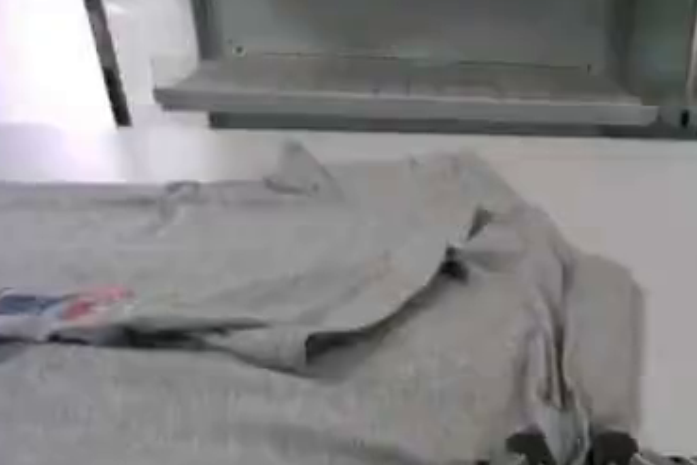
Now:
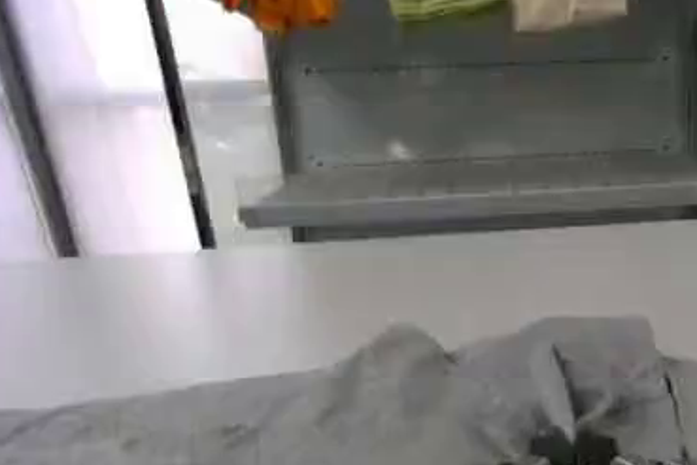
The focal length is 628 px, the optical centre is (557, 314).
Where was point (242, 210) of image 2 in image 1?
[158, 91]
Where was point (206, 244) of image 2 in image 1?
[122, 122]
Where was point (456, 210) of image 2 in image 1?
[379, 110]
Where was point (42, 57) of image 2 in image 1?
out of view
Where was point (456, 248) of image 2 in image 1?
[374, 145]
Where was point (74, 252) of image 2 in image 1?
out of view
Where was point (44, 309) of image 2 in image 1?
out of view
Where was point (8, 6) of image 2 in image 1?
out of view
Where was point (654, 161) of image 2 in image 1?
[575, 79]
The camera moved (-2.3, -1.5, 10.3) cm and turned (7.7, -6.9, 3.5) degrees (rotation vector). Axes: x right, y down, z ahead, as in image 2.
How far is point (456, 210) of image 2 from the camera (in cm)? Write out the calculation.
Match in image 1: (379, 110)
Lens distortion: small
Corrected for the turn = (379, 110) rotated by (-7.7, 6.9, -3.5) degrees = (454, 212)
Disparity in x = 454 − 456 = -2 px, too small to triangulate
Depth ≈ 110.2 cm
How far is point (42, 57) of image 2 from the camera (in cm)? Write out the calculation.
Match in image 1: out of view, so can't triangulate
Depth ≈ 151.6 cm
